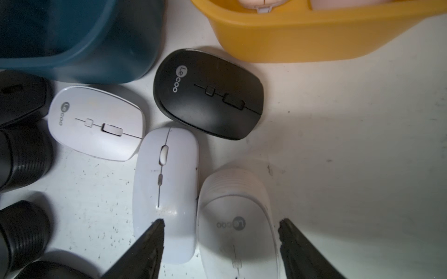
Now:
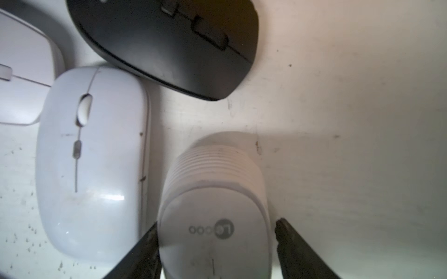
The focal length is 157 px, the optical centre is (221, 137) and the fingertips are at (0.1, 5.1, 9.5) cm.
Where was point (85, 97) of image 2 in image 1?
[163, 147]
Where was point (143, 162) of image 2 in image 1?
[197, 187]
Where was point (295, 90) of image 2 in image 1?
[294, 128]
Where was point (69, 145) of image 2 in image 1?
[155, 177]
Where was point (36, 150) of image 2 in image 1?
[134, 179]
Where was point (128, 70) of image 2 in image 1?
[187, 127]
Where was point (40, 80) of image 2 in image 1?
[136, 135]
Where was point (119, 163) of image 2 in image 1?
[184, 188]
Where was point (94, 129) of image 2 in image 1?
[169, 166]
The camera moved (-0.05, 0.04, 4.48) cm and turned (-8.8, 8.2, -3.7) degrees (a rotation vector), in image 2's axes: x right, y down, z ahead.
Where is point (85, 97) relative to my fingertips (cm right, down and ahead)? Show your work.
Same point in image 1: (163, 147)
Lens distortion: small
With the camera's turn undone = (163, 147) rotated by (8.8, -8.2, 3.7) degrees = (136, 118)
Parallax in x = 136 − 85 = 51 px
Pixels from centre = 136 − 221 = -85 px
Depth = (focal length × move right − pixels from centre × move ahead) / parallax = (157 × (-0.05) − (-85) × 4.48) / 51 = (-7.85 − (-380.8)) / 51 = 372.95 / 51 = 7.3 cm
Right of the camera ≈ -6.4 cm
Down from the camera ≈ -1.7 cm
Offset = (right, down, depth) − fingertips = (-6.4, -1.7, 7.3) − (0.1, 5.1, 9.5) = (-6.5, -6.8, -2.2) cm
Would closing now pinch that exact spot? no
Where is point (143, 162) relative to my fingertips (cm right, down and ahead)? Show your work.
Same point in image 1: (197, 187)
Lens distortion: small
With the camera's turn undone = (197, 187) rotated by (8.8, -8.2, 3.7) degrees = (172, 160)
Parallax in x = 172 − 143 = 29 px
Pixels from centre = 172 − 221 = -49 px
Depth = (focal length × move right − pixels from centre × move ahead) / parallax = (157 × (-0.05) − (-49) × 4.48) / 29 = (-7.85 − (-219.52)) / 29 = 211.67 / 29 = 7.3 cm
Right of the camera = (x − centre x) × depth / focal length = (143 − 221) × 7.3 / 157 = -3.6 cm
Down from the camera = (y − centre y) × depth / focal length = (162 − 137) × 7.3 / 157 = 1.2 cm
Offset = (right, down, depth) − fingertips = (-3.6, 1.2, 7.3) − (0.1, 5.1, 9.5) = (-3.7, -3.9, -2.2) cm
Would closing now pinch that exact spot? no
